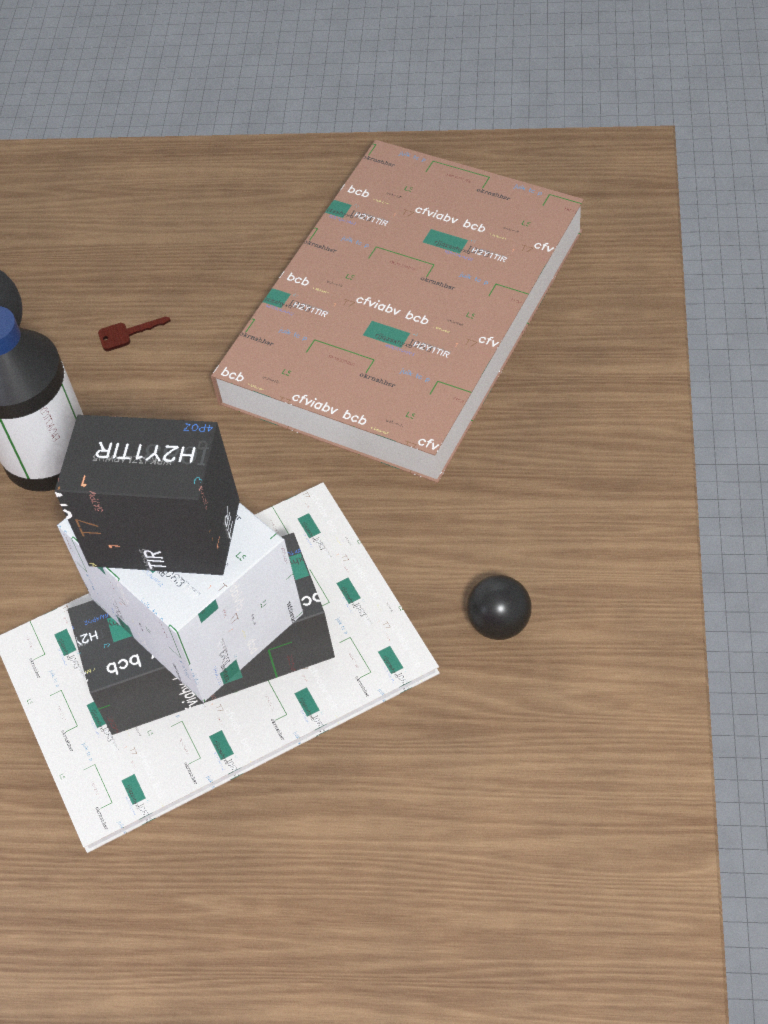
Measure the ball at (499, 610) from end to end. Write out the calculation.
Actual size ≈ 3.9 cm
Edge pixels: (499, 575), (499, 639)
Size in pixels = 639 - 575 = 64 px
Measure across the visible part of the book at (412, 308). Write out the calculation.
Actual size ≈ 17.4 cm
Edge pixels: (302, 245), (506, 362)
Size in pixels = sqrt((506 - 302)^2 + (362 - 245)^2) = 235 px
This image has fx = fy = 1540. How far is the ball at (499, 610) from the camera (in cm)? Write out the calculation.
Depth = focal length * actual size / size in pixels = 1540 * 3.9 / 64 = 93.8 cm
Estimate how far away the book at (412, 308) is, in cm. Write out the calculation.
Depth = focal length * actual size / size in pixels = 1540 * 17.4 / 235 = 114.0 cm
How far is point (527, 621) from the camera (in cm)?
93.1
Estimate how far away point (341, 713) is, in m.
0.919
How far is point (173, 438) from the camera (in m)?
0.780
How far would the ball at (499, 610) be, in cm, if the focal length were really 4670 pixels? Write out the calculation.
Depth = focal length * actual size / size in pixels = 4670 * 3.9 / 64 = 284.6 cm
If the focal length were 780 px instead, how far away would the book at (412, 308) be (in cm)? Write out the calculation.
Depth = focal length * actual size / size in pixels = 780 * 17.4 / 235 = 57.8 cm
